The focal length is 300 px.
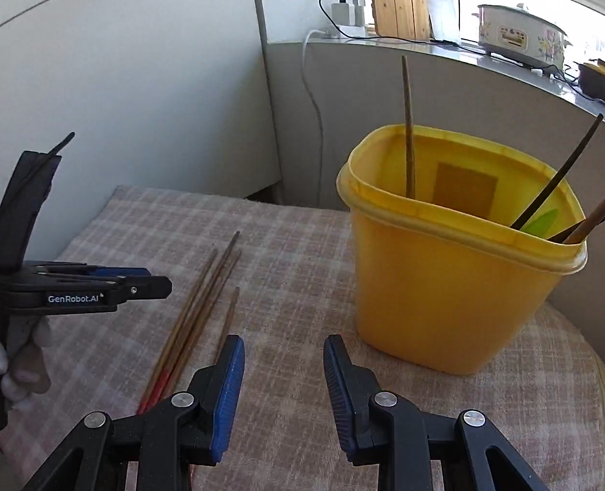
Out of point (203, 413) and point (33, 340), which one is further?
point (33, 340)

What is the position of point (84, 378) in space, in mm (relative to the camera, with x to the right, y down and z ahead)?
(-197, 118, 197)

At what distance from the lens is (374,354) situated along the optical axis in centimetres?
21.4

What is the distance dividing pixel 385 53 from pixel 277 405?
0.403m

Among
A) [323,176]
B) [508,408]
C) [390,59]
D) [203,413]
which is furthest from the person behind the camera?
[323,176]

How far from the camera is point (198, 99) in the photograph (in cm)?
45.6

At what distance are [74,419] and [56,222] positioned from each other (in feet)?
1.151

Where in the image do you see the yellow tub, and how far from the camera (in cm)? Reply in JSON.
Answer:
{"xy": [449, 292], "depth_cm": 13.8}

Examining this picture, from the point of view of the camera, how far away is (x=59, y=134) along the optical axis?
0.317 m

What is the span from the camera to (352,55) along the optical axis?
35.4 cm

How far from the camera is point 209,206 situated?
37.5 centimetres

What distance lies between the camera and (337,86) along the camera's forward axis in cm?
40.7

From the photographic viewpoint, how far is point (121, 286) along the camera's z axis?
0.176m

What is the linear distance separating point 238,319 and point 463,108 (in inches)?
12.83

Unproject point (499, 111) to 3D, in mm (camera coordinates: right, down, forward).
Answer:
(211, -146, 245)

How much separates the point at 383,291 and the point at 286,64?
460 mm

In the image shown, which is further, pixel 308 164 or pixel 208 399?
pixel 308 164

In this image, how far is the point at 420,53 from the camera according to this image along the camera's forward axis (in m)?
0.281
